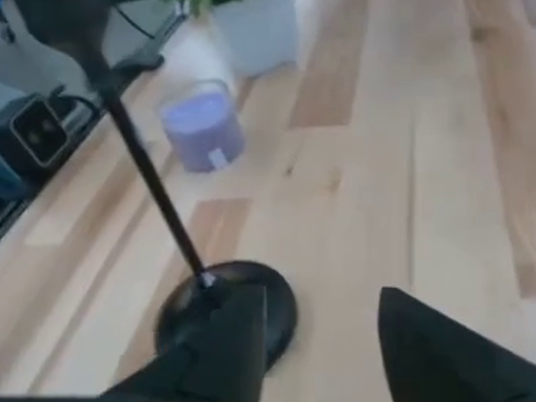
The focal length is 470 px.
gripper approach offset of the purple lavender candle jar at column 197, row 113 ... 226 mm
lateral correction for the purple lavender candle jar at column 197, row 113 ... left
